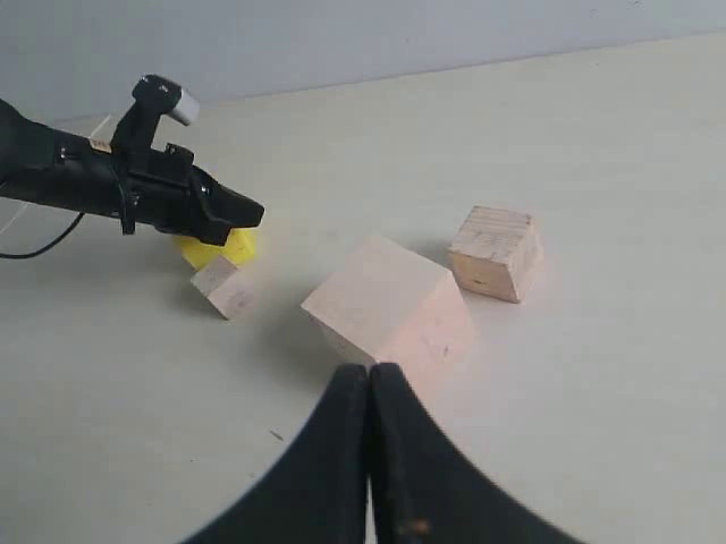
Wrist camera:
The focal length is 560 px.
[request] Would a 10 cm slot accommodate the small wood cube near column 495, row 252 widthwise? Answer yes or no.
[reply] yes
[request] Distance of the small wood cube near column 495, row 252 from the lens?
[reply] I'd say 40.4 cm.
